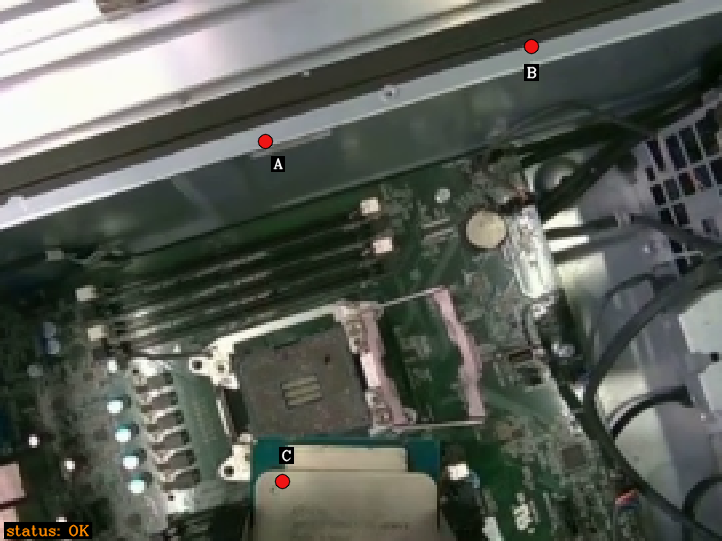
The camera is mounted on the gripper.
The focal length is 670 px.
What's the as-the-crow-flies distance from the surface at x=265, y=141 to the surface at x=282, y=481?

0.098 metres

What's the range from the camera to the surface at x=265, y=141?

0.196 metres

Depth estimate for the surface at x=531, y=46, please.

0.203 metres

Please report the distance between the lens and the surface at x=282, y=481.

0.154 metres

